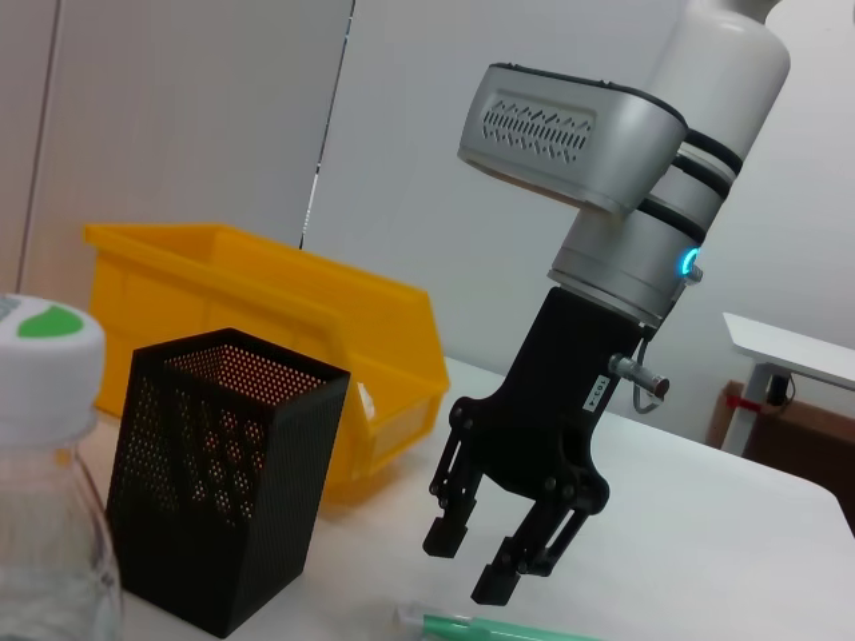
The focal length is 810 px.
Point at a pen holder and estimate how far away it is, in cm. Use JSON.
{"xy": [230, 419], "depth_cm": 33.5}
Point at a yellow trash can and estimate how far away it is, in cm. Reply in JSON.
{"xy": [170, 281], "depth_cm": 49.6}
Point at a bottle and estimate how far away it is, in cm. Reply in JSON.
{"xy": [60, 593], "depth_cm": 15.1}
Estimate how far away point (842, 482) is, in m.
2.35
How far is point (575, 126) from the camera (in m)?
0.30
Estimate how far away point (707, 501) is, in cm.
66.4
